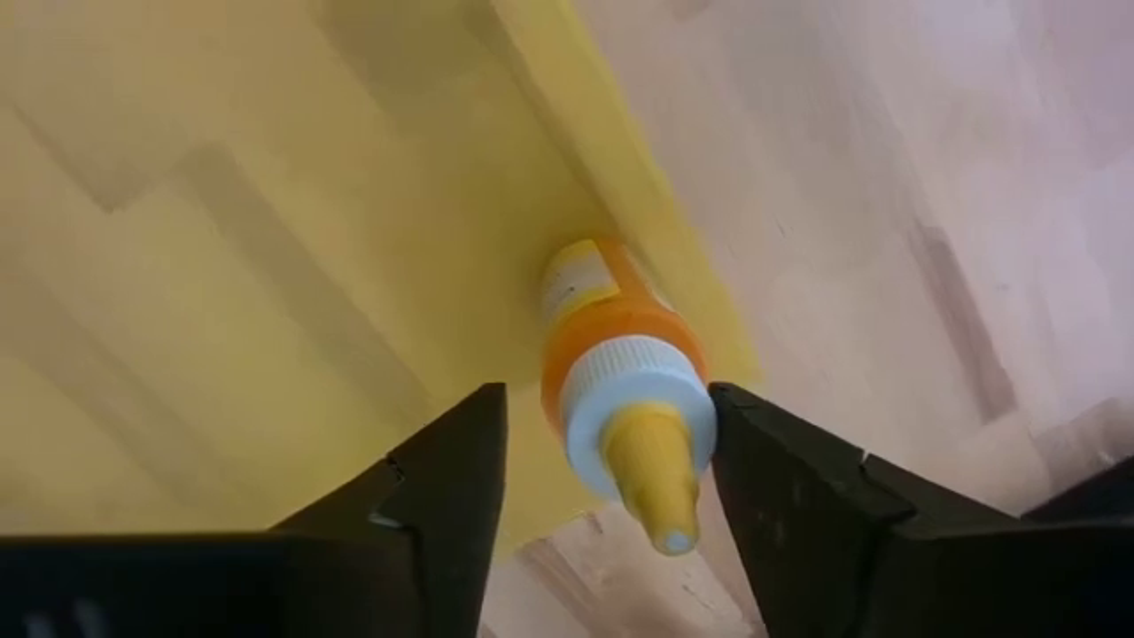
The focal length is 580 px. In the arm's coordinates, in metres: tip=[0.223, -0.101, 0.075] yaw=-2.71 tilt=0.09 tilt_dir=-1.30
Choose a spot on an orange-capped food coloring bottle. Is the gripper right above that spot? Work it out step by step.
Orange-capped food coloring bottle: at (628, 404)
Spot straight below the gripper: (619, 412)
Gap right in the image ~ 0.000 m
Gap up in the image ~ 0.005 m
Image right, in the arm's axes = (cos(yaw), sin(yaw)) = (cos(-2.71), sin(-2.71)) = (-0.908, -0.418)
Image up, in the arm's axes = (-sin(yaw), cos(yaw)) = (0.418, -0.908)
Move = gap right * image right + gap up * image up = 0.000 * (-0.908, -0.418) + 0.005 * (0.418, -0.908) = (0.002, -0.005) m
Target = tip + move = (0.223, -0.101) + (0.002, -0.005) = (0.225, -0.106) m
Length of the move = sqrt(0.002**2 + (-0.005)**2) = 0.005 m
Lined up (within 0.02 m)? 0.005 < 0.02, so yes
